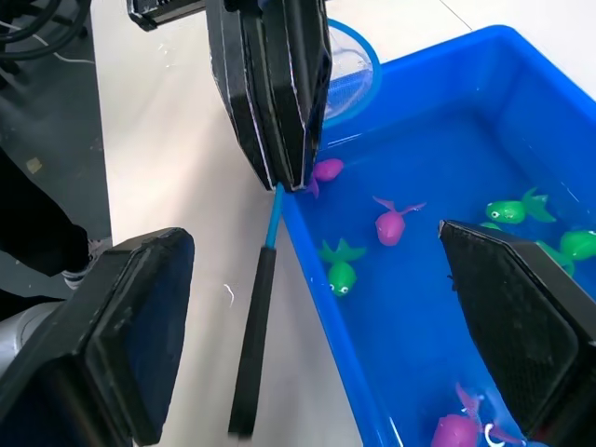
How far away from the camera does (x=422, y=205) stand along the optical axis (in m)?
0.247

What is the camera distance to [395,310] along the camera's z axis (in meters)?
0.216

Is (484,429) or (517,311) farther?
(484,429)

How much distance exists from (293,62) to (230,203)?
0.212m

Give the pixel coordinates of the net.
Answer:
(265,270)

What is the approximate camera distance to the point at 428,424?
185 millimetres

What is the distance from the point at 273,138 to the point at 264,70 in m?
0.017

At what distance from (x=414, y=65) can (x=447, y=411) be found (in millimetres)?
206

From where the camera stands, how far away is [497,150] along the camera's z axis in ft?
0.864

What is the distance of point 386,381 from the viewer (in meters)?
0.199

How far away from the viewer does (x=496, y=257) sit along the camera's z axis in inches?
2.86

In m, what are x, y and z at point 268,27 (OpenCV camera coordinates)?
(-0.008, -0.051, 0.095)

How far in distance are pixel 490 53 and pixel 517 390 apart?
0.812 feet

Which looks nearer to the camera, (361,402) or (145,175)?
(361,402)

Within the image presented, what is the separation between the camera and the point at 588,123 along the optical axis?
0.204 meters

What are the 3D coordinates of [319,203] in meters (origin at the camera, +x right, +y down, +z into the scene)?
(0.016, -0.012, 0.258)

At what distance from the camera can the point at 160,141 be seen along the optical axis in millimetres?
352
